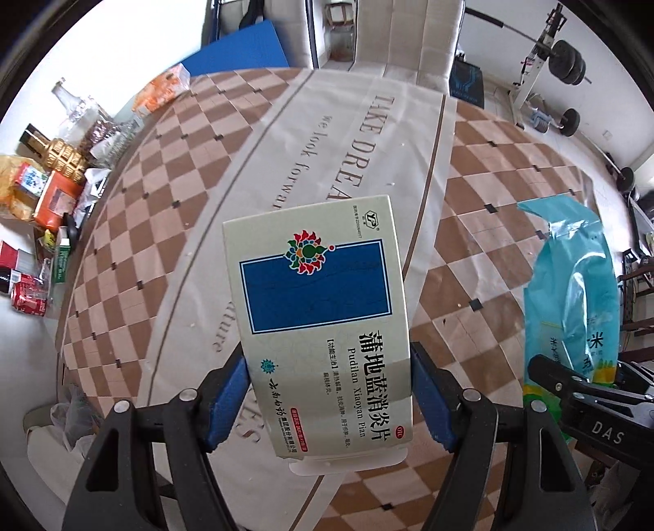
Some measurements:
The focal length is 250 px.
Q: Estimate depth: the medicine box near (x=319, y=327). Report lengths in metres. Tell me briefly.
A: Relative to the camera, the medicine box near (x=319, y=327) sits at a depth of 0.107 metres.
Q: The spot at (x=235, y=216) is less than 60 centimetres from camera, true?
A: Yep.
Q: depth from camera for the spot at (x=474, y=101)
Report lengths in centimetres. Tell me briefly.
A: The spot at (x=474, y=101) has a depth from the camera of 95.7 centimetres.
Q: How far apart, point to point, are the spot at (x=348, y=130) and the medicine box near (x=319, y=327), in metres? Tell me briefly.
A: The distance of the spot at (x=348, y=130) from the medicine box near (x=319, y=327) is about 0.293 metres.
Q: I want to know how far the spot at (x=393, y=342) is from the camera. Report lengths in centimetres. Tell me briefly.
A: From the lens, the spot at (x=393, y=342) is about 10.8 centimetres away.
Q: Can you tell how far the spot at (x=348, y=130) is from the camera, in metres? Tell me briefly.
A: From the viewpoint of this photo, the spot at (x=348, y=130) is 0.296 metres away.
